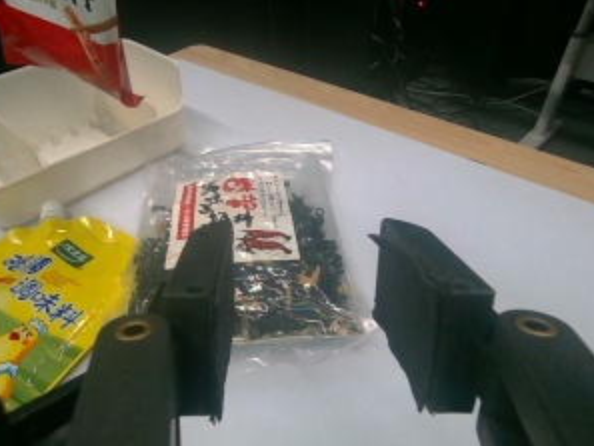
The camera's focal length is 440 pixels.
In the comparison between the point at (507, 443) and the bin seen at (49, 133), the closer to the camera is the point at (507, 443).
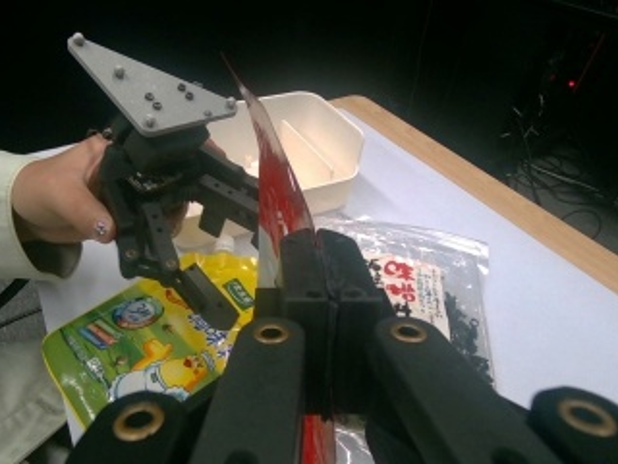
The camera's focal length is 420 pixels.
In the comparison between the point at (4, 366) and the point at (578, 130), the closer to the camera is the point at (4, 366).
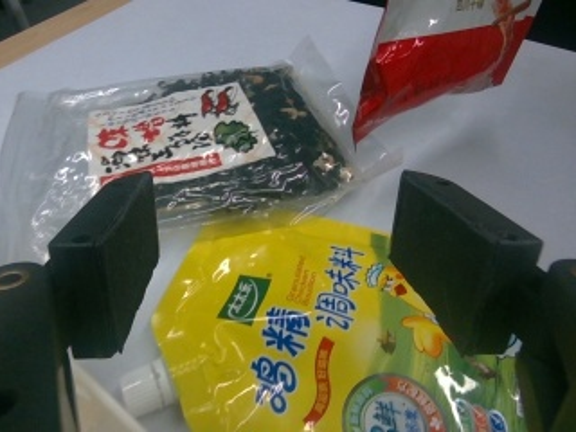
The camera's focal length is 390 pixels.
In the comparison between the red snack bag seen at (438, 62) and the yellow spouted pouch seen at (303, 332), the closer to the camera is the yellow spouted pouch.
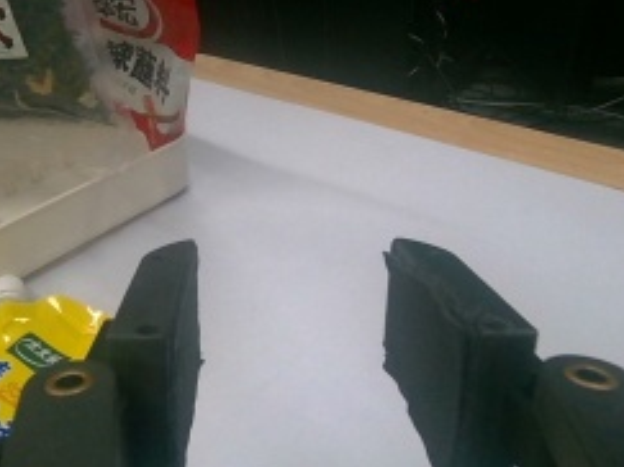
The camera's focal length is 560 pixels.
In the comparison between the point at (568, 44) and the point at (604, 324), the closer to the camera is the point at (604, 324).
